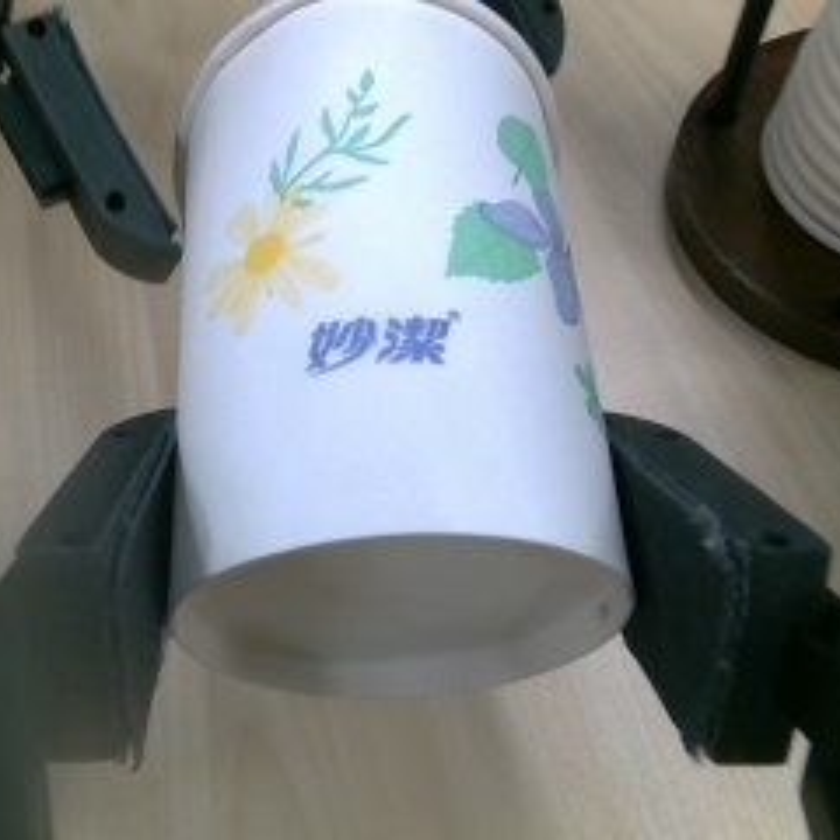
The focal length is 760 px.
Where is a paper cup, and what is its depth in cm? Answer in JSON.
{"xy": [404, 568], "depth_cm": 7.1}
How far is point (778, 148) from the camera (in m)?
0.179
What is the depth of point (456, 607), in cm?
8.0
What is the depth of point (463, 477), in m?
0.068
